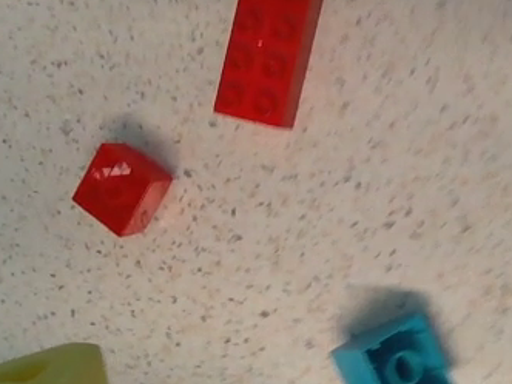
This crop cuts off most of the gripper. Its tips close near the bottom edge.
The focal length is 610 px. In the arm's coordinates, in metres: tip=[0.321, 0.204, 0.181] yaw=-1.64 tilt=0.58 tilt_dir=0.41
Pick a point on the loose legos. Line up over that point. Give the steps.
Loose legos: at (392, 366)
Spot straight below the gripper: (426, 249)
Gap right in the image ≈ -0.012 m
Gap up in the image ≈ -0.043 m
Image right, in the arm's axes = (cos(yaw), sin(yaw)) = (cos(-1.64), sin(-1.64)) = (-0.069, -0.998)
Image up, in the arm's axes = (-sin(yaw), cos(yaw)) = (0.998, -0.069)
Move = gap right · image right + gap up · image up = -0.012 · (-0.069, -0.998) + (-0.043) · (0.998, -0.069) = (-0.042, 0.015) m
Goal = tip + move = (0.321, 0.204) + (-0.042, 0.015) = (0.279, 0.219) m
Distance to move = √((-0.042)² + 0.015²) = 0.045 m
Lined up to begin with (within 0.02 m)? 0.045 ≥ 0.02, so no
